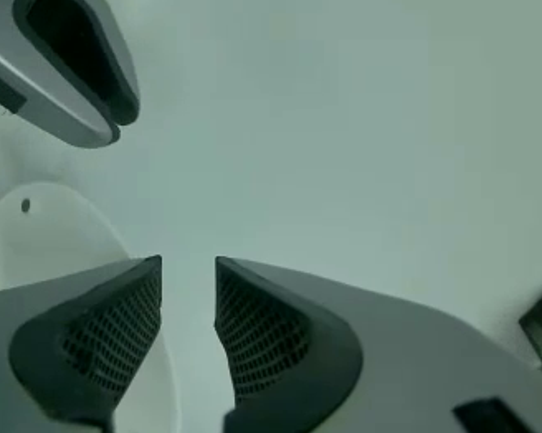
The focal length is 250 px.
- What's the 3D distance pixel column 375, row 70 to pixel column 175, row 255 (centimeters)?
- Approx. 44.3 cm
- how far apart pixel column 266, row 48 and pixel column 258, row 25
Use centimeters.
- Approx. 4.4 cm
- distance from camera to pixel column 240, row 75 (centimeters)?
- Approx. 34.5 cm
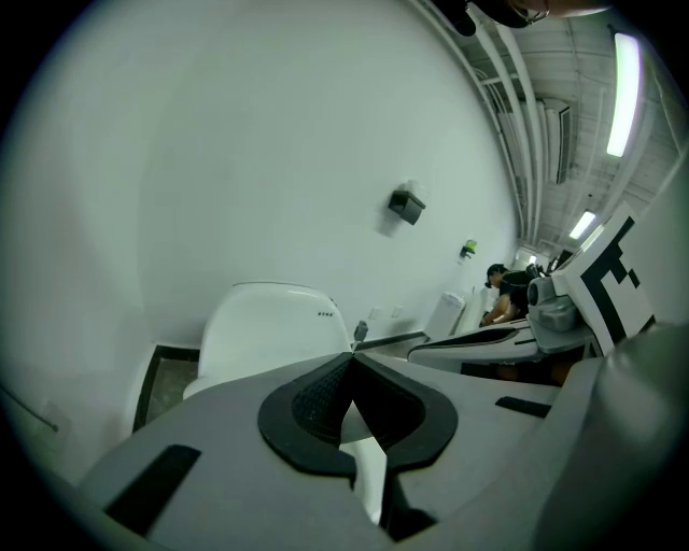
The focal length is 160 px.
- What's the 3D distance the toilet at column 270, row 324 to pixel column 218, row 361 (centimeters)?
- Approx. 15.5 cm
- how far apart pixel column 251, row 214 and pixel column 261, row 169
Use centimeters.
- Approx. 16.8 cm
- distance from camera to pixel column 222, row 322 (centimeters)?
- Approx. 30.9 cm
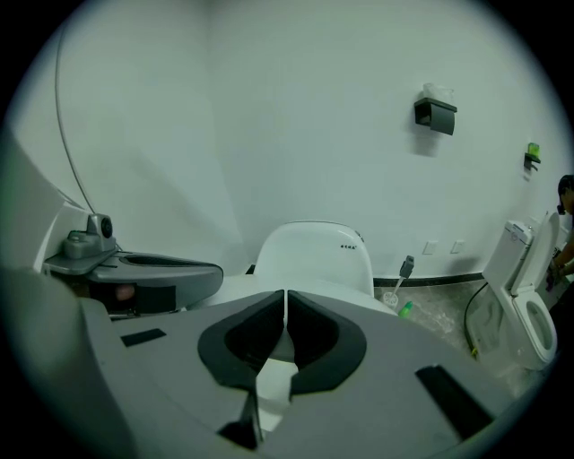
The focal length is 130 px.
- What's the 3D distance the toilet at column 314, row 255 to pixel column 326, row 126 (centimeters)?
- Approx. 55.7 cm
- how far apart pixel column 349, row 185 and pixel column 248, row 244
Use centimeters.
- Approx. 76.8 cm
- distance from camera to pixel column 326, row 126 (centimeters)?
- Approx. 51.4 cm
